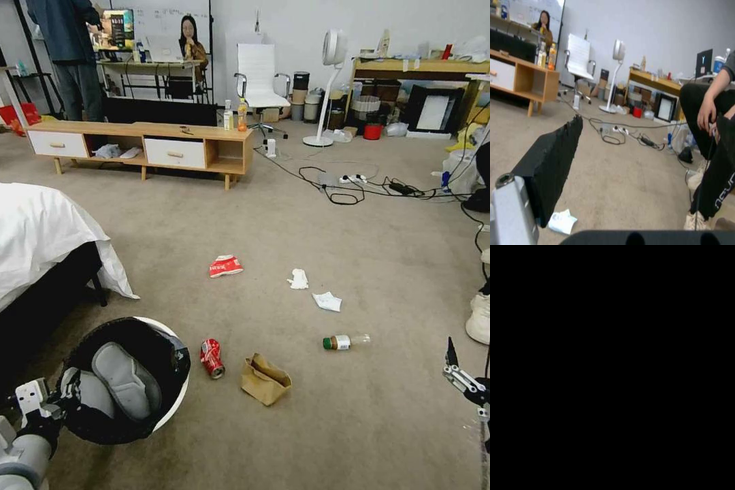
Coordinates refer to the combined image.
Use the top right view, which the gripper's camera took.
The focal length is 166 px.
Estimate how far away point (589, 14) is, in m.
4.500
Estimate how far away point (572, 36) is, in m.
3.265
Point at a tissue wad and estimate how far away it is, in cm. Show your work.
Location: (562, 221)
Edge pixels: (557, 232), (569, 209)
Size in the image = sqrt((569 - 557)^2 + (232 - 209)^2) = 26 px
Real size: about 10.4 cm
Depth = focal length * real size / size in the image = 166 * 10.4 / 26 = 66.4 cm
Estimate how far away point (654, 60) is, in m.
4.799
